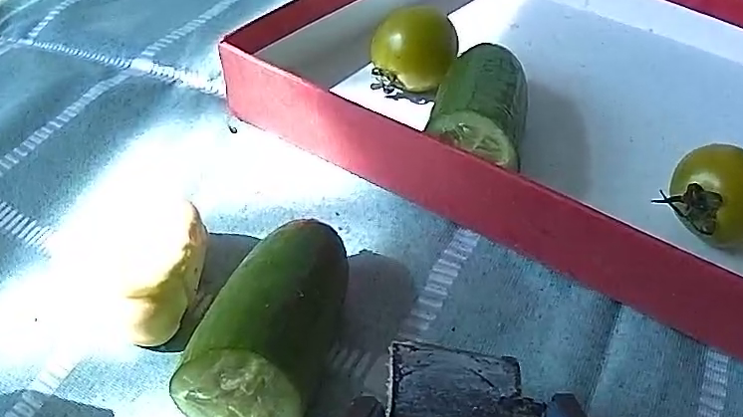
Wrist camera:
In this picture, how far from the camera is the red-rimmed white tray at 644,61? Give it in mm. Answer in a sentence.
From the lens, the red-rimmed white tray at 644,61 is about 336 mm away.
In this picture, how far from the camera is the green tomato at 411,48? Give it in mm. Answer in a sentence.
From the lens, the green tomato at 411,48 is about 286 mm away.
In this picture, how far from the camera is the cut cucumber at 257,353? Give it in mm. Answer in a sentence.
From the lens, the cut cucumber at 257,353 is about 171 mm away.
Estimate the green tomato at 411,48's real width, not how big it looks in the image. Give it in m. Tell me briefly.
The green tomato at 411,48 measures 0.035 m across.
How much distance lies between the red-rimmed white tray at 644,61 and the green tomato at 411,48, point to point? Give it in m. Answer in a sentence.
The distance from the red-rimmed white tray at 644,61 to the green tomato at 411,48 is 0.117 m.
